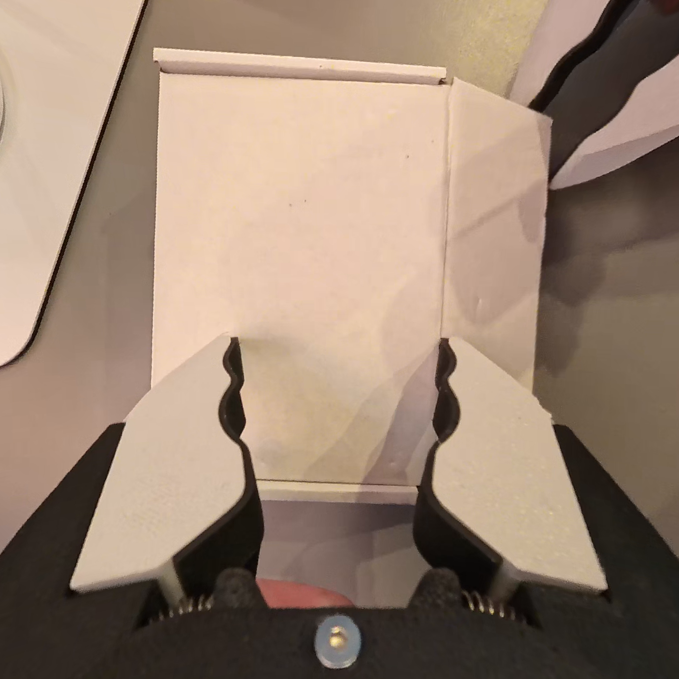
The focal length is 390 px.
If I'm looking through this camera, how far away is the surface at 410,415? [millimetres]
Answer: 142
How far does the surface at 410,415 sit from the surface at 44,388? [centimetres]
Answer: 18.0
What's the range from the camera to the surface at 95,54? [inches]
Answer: 7.8
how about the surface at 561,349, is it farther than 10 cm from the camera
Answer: yes
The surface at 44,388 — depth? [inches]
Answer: 7.6
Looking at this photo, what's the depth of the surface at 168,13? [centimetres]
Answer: 20.3
